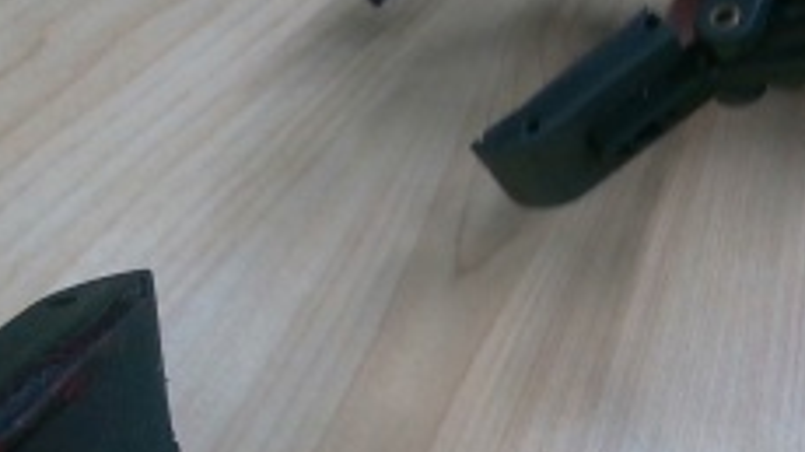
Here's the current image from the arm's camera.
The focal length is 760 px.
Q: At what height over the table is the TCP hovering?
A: 4.5 cm
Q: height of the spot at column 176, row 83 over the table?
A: 0.0 cm
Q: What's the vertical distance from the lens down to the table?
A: 13.6 cm
